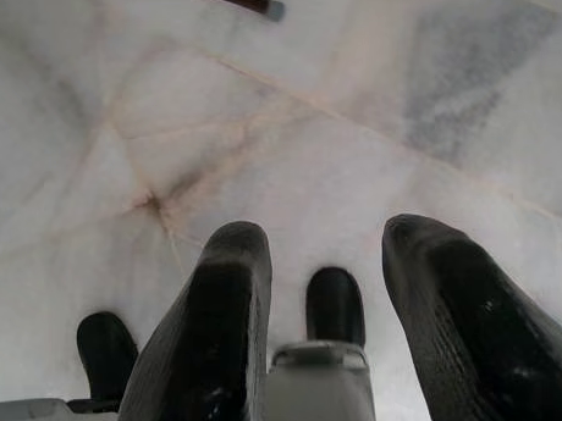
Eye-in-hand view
[request] The point at x=89, y=34 is how far from the point at x=29, y=110 (millimeters)? No need to be exact. Format: JSON
[reply] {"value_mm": 142}
[request] How far is the point at x=356, y=32 from me, looking through this camera (millimeters)? No need to be exact. Format: JSON
[reply] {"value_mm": 659}
[request] Between the point at x=257, y=349 and the point at x=127, y=271, which is at greater depth? Format: JSON
[reply] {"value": "point at x=127, y=271"}
